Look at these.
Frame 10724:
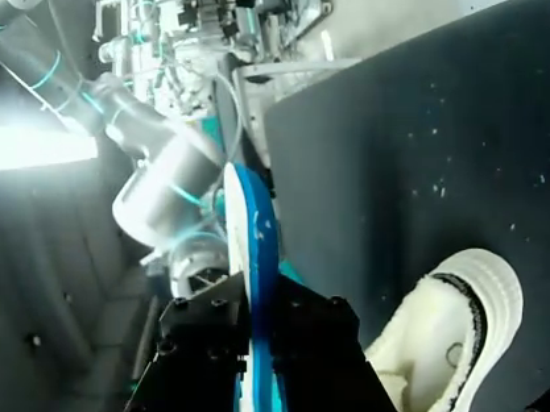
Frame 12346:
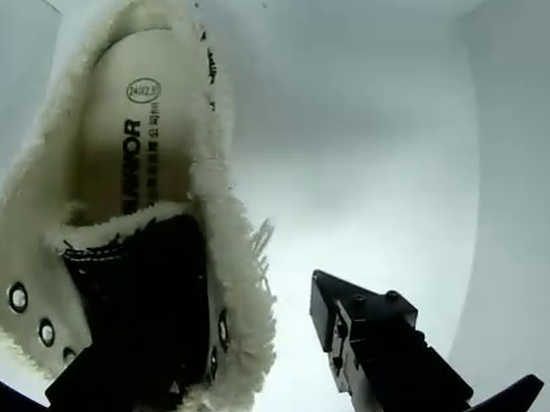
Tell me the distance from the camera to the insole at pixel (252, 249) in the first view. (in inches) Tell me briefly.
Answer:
Looks like 3.8 inches.
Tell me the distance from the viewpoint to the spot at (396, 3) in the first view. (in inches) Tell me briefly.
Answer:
That's 34.7 inches.
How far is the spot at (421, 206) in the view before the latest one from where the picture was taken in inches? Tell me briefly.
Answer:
Estimated at 8.1 inches.
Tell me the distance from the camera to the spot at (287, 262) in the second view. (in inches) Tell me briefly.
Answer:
Maybe 6.0 inches.
